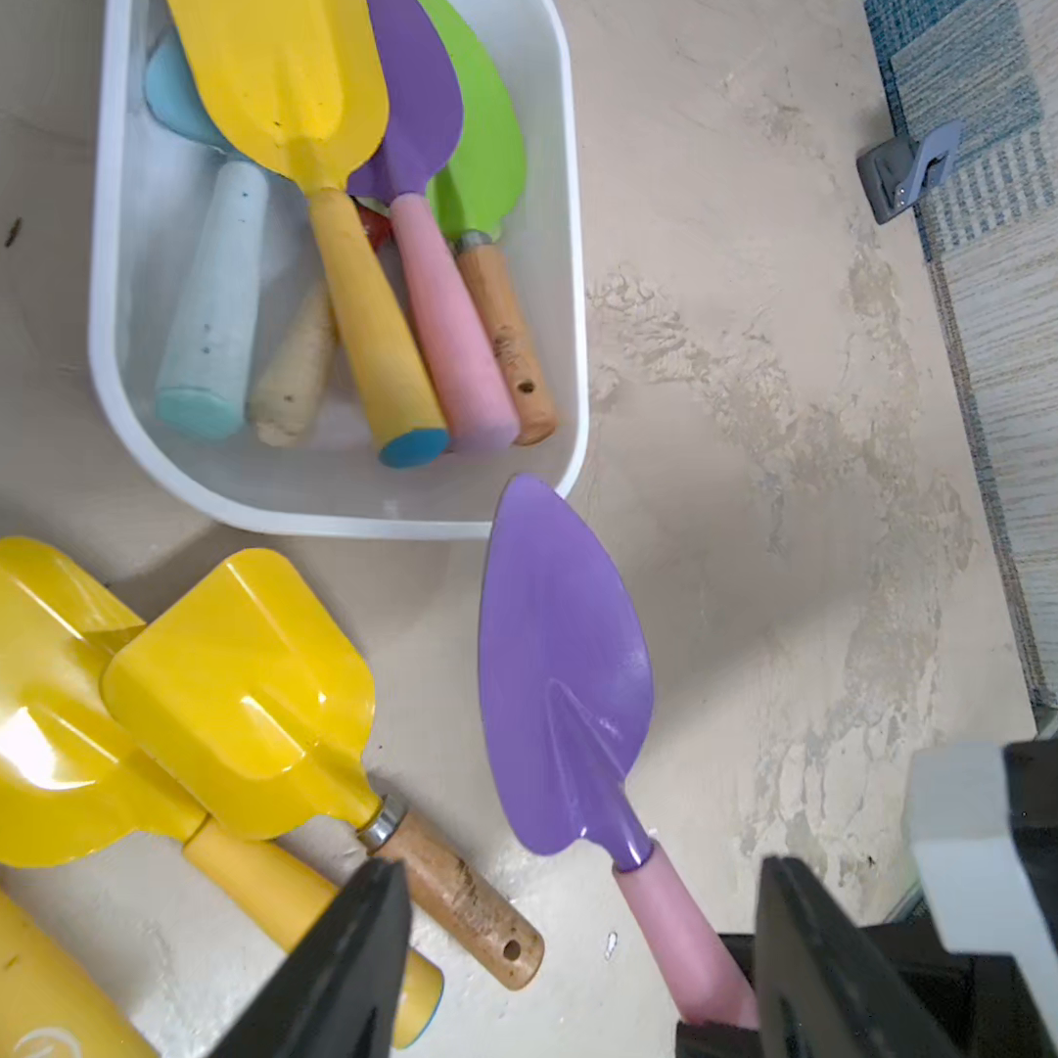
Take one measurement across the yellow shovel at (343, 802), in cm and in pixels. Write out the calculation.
True size ≈ 17.1 cm
Opposite edges: (173, 605), (490, 972)
Apparent size = √((490 − 173)² + (972 − 605)²) = 485 px
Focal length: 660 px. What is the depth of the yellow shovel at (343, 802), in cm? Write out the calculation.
Depth = focal length × true size / apparent size = 660 × 17.1 / 485 = 23.3 cm
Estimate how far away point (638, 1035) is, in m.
0.316
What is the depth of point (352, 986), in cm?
7.1
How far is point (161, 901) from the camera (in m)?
0.215
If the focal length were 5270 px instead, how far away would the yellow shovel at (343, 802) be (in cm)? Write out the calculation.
Depth = focal length × true size / apparent size = 5270 × 17.1 / 485 = 185.8 cm
